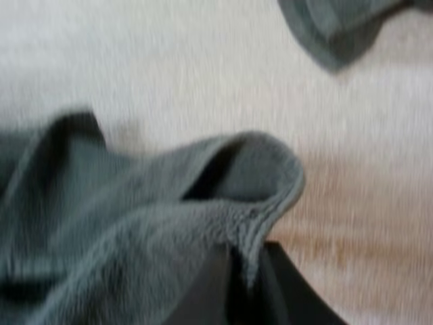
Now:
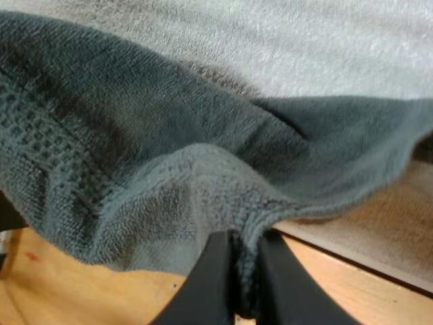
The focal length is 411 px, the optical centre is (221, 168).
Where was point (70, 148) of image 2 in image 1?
out of view
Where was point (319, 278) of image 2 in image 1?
out of view
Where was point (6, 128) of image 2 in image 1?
out of view
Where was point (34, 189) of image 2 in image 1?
out of view
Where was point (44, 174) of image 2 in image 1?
out of view
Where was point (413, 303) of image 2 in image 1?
out of view
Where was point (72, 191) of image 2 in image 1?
out of view
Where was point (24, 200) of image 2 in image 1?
out of view
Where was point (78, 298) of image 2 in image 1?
out of view
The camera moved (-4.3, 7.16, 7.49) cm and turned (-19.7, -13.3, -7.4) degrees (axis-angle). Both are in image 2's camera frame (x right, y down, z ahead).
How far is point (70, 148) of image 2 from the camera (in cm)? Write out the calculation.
In image 1: out of view, so can't triangulate
Depth ≈ 18.4 cm
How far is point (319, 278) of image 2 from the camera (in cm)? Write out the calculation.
In image 1: out of view, so can't triangulate
Depth ≈ 32.1 cm
